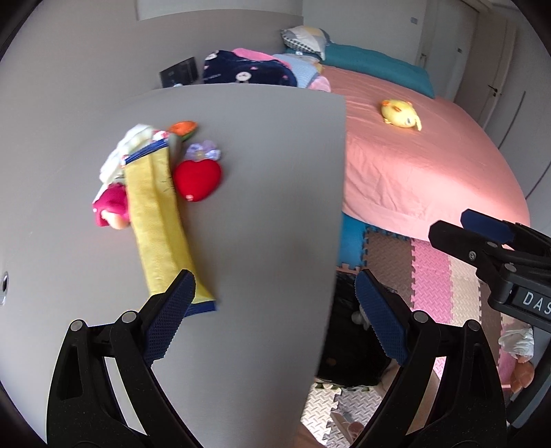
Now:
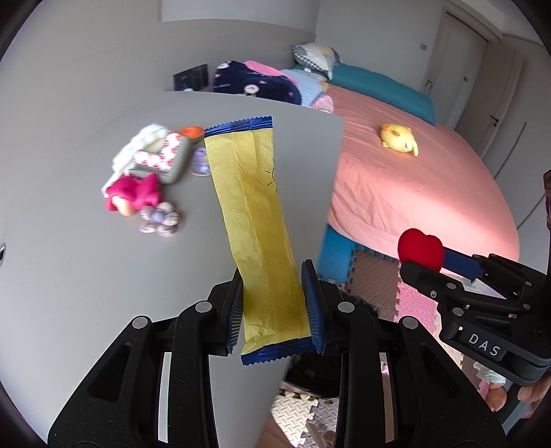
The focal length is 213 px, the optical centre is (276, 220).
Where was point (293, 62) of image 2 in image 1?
[283, 46]
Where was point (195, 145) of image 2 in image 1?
[186, 142]
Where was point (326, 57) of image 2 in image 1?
[316, 38]
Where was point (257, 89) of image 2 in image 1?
[249, 75]
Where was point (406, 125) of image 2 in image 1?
[406, 100]
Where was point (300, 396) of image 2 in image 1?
[323, 386]
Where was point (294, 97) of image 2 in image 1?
[289, 79]
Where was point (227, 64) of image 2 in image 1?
[215, 54]
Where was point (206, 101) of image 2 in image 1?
[196, 94]
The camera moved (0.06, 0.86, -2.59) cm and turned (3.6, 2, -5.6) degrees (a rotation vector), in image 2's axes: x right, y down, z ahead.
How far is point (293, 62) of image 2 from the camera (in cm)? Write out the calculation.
Same point in image 1: (283, 46)
Lens distortion: too large to triangulate
Depth ≈ 147.5 cm
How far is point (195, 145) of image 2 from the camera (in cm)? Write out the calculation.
Same point in image 1: (186, 142)
Lens distortion: too large to triangulate
Depth ≈ 27.8 cm
